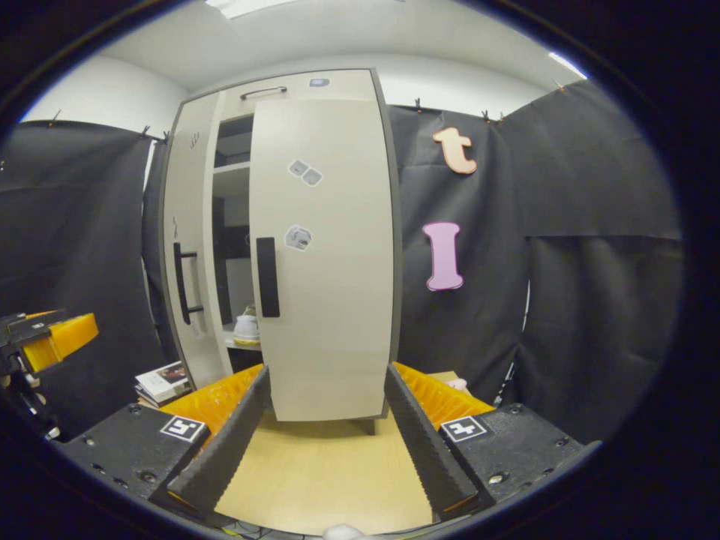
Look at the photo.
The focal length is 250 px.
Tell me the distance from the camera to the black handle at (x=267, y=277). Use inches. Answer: The black handle at (x=267, y=277) sits 14.2 in from the camera.
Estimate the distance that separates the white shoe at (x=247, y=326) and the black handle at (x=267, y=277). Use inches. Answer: The segment joining the white shoe at (x=247, y=326) and the black handle at (x=267, y=277) has a length of 7.1 in.
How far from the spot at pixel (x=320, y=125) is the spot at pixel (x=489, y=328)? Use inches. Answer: In the real scene, the spot at pixel (x=489, y=328) and the spot at pixel (x=320, y=125) are separated by 43.2 in, point to point.
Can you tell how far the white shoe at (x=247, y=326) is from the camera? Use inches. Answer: The distance from the camera to the white shoe at (x=247, y=326) is 17.9 in.
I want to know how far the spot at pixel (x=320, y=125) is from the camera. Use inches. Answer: Seen from the camera, the spot at pixel (x=320, y=125) lies at a depth of 14.6 in.
